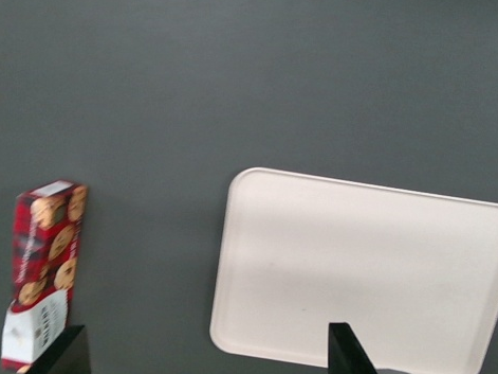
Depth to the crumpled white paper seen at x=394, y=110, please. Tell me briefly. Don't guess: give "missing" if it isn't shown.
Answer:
missing
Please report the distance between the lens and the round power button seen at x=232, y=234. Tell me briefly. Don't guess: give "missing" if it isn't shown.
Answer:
missing
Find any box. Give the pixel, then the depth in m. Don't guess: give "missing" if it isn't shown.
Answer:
x=49, y=253, 0.492 m
